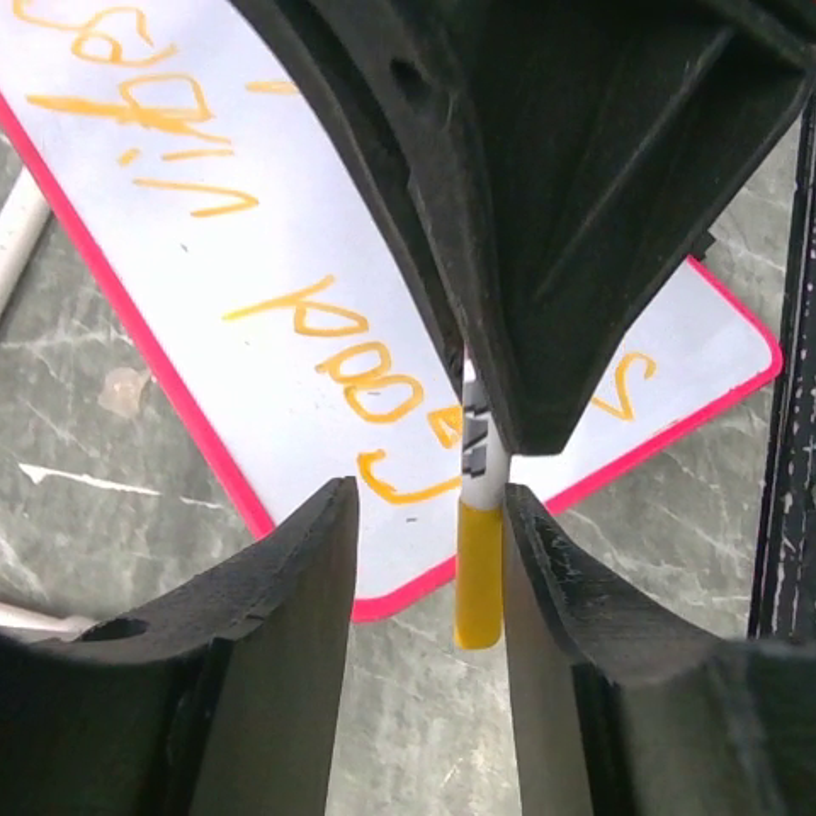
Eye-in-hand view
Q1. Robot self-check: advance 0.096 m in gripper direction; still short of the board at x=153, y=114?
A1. yes

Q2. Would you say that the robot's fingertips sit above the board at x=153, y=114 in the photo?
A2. No.

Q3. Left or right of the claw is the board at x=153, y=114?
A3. Looks like left.

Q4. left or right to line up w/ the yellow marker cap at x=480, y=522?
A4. right

